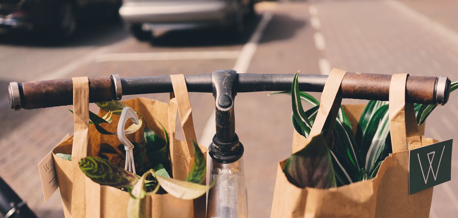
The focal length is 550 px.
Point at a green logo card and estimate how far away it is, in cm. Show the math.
Location: (429, 165)
Edge pixels: (409, 193), (452, 139)
Apparent size = √((452 − 409)² + (193 − 139)²) = 69 px
Physical size ≈ 9.0 cm
Depth = focal length × physical size ÷ apparent size = 550 × 9.0 ÷ 69 = 71.7 cm
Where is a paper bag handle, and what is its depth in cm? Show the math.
Location: (80, 118)
Edge pixels: (79, 160), (82, 76)
Apparent size = √((82 − 79)² + (160 − 76)²) = 84 px
Physical size ≈ 10.8 cm
Depth = focal length × physical size ÷ apparent size = 550 × 10.8 ÷ 84 = 70.7 cm
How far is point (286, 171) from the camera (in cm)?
66.0
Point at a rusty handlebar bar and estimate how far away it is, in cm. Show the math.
Location: (204, 85)
Edge pixels: (8, 88), (447, 85)
Apparent size = √((447 − 8)² + (88 − 85)²) = 439 px
Physical size ≈ 57.9 cm
Depth = focal length × physical size ÷ apparent size = 550 × 57.9 ÷ 439 = 72.5 cm
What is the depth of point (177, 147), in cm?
73.4
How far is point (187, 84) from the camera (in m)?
0.762
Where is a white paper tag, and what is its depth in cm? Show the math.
Location: (49, 174)
Edge pixels: (45, 202), (67, 134)
Apparent size = √((67 − 45)² + (202 − 134)²) = 71 px
Physical size ≈ 9.5 cm
Depth = focal length × physical size ÷ apparent size = 550 × 9.5 ÷ 71 = 73.6 cm
